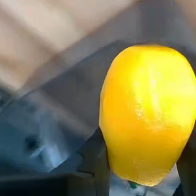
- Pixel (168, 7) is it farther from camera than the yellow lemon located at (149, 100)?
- Yes.
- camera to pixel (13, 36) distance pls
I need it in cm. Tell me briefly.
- The camera is separated from pixel (13, 36) by 19.6 cm.
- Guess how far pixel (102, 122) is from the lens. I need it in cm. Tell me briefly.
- The depth of pixel (102, 122) is 8.6 cm.
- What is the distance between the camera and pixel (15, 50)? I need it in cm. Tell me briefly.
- From the lens, pixel (15, 50) is about 20.8 cm away.
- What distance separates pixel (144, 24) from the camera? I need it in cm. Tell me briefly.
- Pixel (144, 24) sits 16.0 cm from the camera.
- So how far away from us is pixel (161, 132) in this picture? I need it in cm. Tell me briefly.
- Pixel (161, 132) has a depth from the camera of 7.4 cm.
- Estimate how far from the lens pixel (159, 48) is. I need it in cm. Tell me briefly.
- In camera coordinates, pixel (159, 48) has a depth of 8.1 cm.
